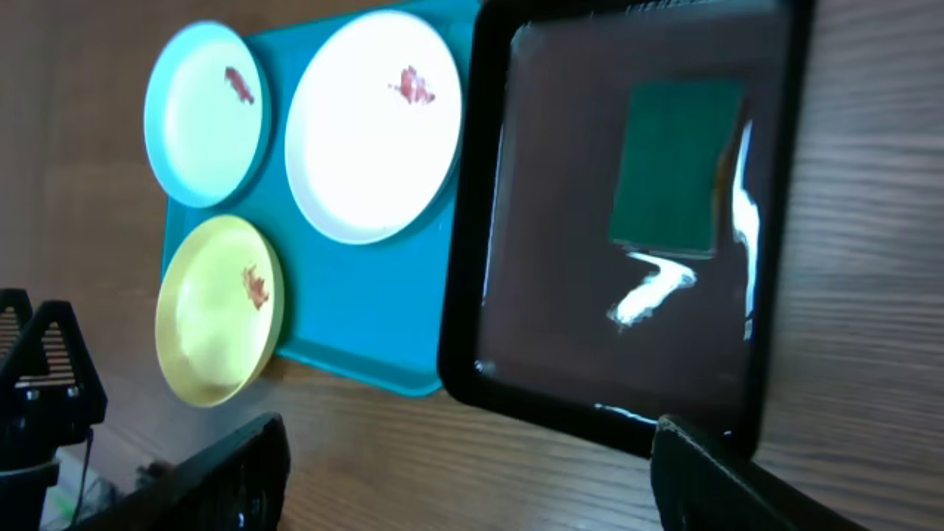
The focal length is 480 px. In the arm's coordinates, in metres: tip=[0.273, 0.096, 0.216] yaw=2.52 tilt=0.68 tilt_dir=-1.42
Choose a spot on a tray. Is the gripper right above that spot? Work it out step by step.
Tray: at (365, 289)
Going straight down, the gripper lands at: (649, 334)
Error right in the image: about -0.228 m
Error up in the image: about 0.023 m
Image right, in the arm's axes = (cos(yaw), sin(yaw)) = (cos(2.52), sin(2.52)) = (-0.813, 0.582)
Image up, in the arm's axes = (-sin(yaw), cos(yaw)) = (-0.582, -0.813)
Move = error right * image right + error up * image up = -0.228 * (-0.813, 0.582) + 0.023 * (-0.582, -0.813) = (0.172, -0.151) m
New position = tip + move = (0.273, 0.096) + (0.172, -0.151) = (0.445, -0.055) m
Length of the move = sqrt(0.172^2 + (-0.151)^2) = 0.229 m
Lined up (within 0.02 m)? 0.229 >= 0.02, so no
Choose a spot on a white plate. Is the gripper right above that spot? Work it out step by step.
White plate: at (372, 139)
Going straight down, the gripper lands at: (649, 334)
Error right in the image: about -0.219 m
Error up in the image: about 0.149 m
Image right, in the arm's axes = (cos(yaw), sin(yaw)) = (cos(2.52), sin(2.52)) = (-0.813, 0.582)
Image up, in the arm's axes = (-sin(yaw), cos(yaw)) = (-0.582, -0.813)
Move = error right * image right + error up * image up = -0.219 * (-0.813, 0.582) + 0.149 * (-0.582, -0.813) = (0.091, -0.249) m
New position = tip + move = (0.273, 0.096) + (0.091, -0.249) = (0.364, -0.153) m
Length of the move = sqrt(0.091^2 + (-0.249)^2) = 0.265 m
Lined up (within 0.02 m)? 0.265 >= 0.02, so no
